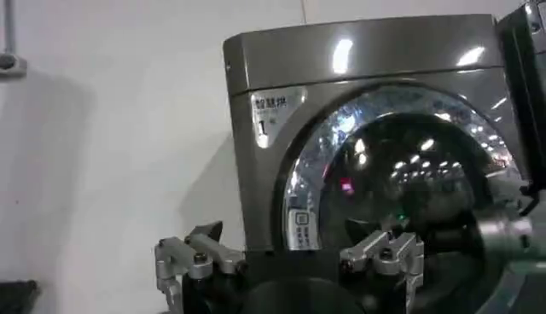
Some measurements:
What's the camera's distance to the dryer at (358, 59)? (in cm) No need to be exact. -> 64 cm
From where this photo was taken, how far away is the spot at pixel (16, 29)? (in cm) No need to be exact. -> 132 cm
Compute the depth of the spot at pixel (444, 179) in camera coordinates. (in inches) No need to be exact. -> 26 in
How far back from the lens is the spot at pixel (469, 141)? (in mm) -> 640 mm
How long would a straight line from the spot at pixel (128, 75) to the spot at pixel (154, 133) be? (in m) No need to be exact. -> 0.32 m
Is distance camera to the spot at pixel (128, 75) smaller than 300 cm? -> yes
